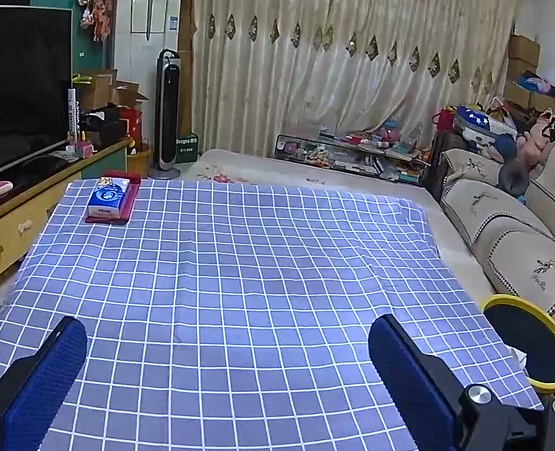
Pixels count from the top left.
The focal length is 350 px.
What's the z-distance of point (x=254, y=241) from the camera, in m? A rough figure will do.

0.5

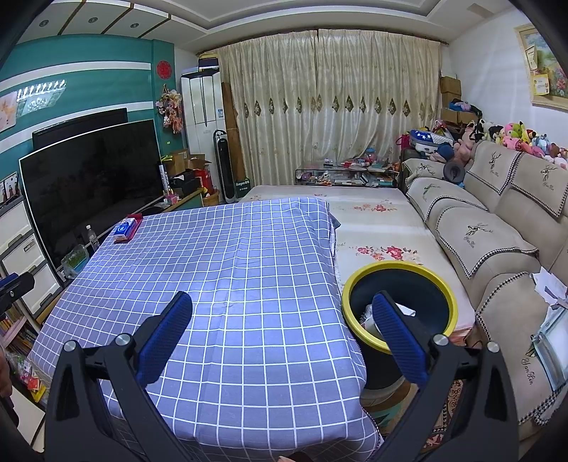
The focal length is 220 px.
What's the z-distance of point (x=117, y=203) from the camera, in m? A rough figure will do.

1.5

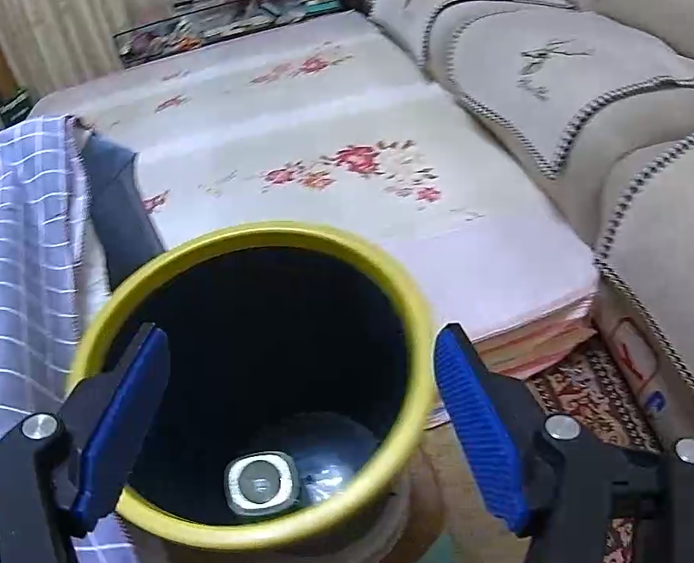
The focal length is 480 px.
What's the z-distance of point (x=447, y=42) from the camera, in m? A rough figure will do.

1.2

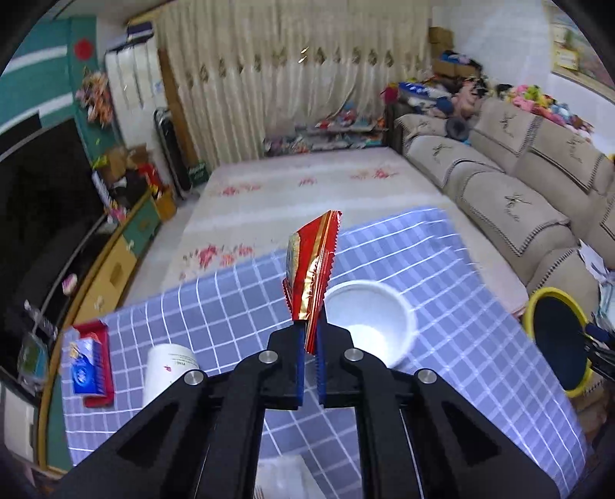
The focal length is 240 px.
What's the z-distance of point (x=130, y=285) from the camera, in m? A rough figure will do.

1.2

